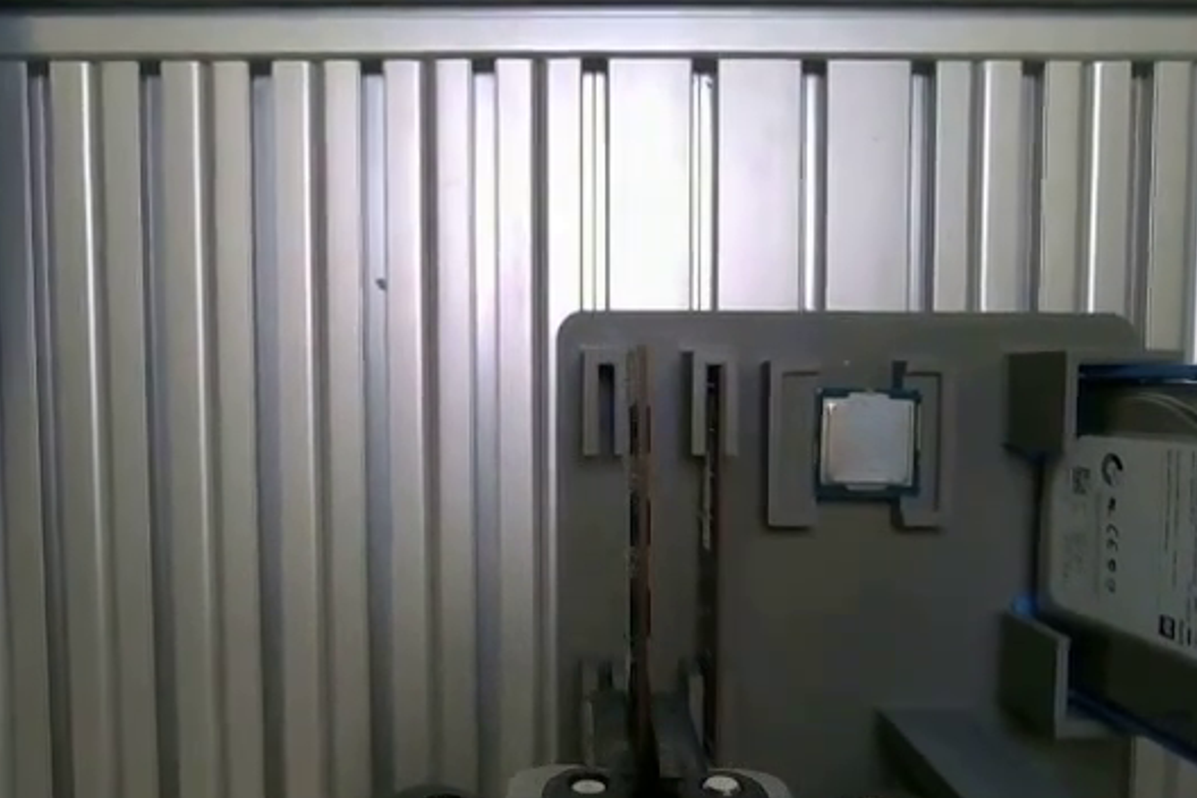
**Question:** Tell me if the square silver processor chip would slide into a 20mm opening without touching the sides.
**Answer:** nope

